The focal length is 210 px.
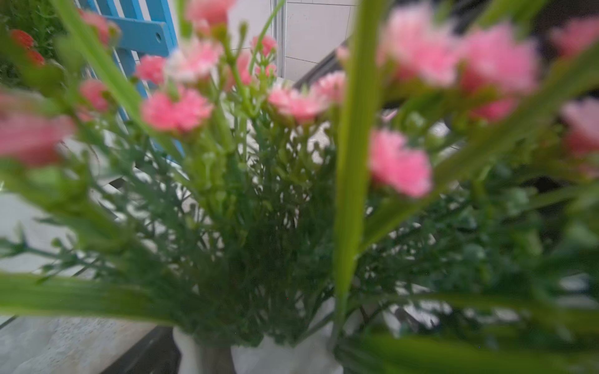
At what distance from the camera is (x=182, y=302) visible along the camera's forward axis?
0.079 metres

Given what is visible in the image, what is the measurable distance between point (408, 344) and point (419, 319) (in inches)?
3.90

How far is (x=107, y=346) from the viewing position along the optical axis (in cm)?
12.6

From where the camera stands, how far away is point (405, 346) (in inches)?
2.58

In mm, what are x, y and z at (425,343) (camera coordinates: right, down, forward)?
(40, 43, 63)

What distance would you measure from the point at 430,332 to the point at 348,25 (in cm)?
61.6

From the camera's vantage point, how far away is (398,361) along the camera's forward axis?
0.066 metres

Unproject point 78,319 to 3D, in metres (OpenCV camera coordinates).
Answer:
(-0.140, 0.078, 0.136)

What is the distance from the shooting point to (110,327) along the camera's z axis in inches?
5.26

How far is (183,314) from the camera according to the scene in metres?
0.081

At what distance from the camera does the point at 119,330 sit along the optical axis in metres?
0.133

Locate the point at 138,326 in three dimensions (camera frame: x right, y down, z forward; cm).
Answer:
(-10.0, 8.1, 13.5)

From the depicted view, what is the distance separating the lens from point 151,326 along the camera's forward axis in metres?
0.136

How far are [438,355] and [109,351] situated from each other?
0.561 ft

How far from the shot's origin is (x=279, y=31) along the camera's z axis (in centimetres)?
60.6
